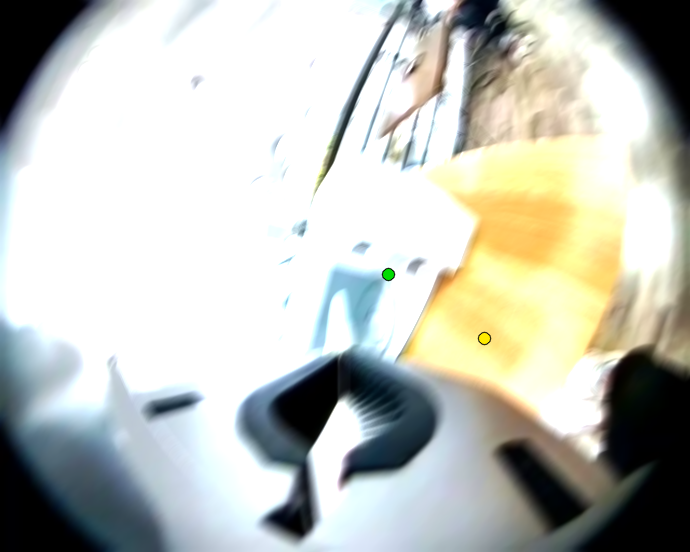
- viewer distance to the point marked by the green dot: 0.26 metres
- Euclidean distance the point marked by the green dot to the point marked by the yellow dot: 0.19 metres
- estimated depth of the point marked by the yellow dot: 0.20 metres
